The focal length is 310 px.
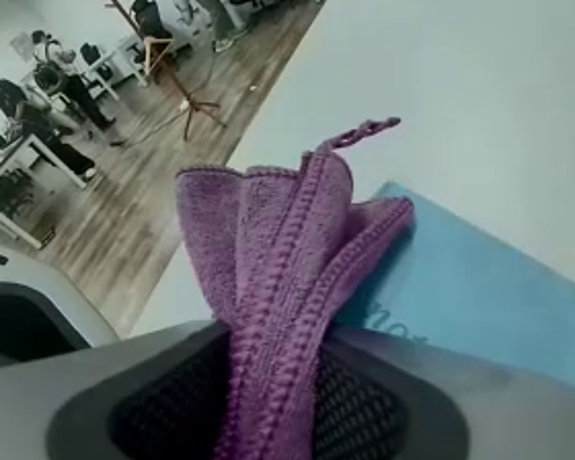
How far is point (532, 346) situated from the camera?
86 millimetres

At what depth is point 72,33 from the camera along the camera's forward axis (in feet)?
13.54

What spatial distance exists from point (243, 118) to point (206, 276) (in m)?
2.10

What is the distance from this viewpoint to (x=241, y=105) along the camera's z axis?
2.17m

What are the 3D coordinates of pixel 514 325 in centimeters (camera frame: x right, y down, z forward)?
(7.5, 3.4, 9.2)

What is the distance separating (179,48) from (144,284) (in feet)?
13.25

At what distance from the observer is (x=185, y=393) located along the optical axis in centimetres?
7.8

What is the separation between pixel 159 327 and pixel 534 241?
0.626 ft

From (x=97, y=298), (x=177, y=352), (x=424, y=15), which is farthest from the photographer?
(x=97, y=298)

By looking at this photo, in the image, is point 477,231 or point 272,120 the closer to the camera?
point 477,231

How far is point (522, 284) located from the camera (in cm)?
9.7

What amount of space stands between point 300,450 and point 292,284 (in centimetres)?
5.6

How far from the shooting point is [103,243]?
194.2cm

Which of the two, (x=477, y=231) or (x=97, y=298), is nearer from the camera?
(x=477, y=231)

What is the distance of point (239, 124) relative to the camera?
2.01 metres

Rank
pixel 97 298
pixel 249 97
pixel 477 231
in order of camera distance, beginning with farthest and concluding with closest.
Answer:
1. pixel 249 97
2. pixel 97 298
3. pixel 477 231

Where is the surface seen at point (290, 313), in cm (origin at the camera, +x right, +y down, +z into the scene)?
(0.1, 2.6, 9.7)

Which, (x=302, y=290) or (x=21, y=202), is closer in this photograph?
(x=302, y=290)

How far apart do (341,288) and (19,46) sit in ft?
23.19

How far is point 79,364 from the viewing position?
66 mm

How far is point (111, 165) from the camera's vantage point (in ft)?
9.02

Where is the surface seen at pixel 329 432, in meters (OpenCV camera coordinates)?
(0.013, 0.062, 0.090)

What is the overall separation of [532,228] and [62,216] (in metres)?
3.39
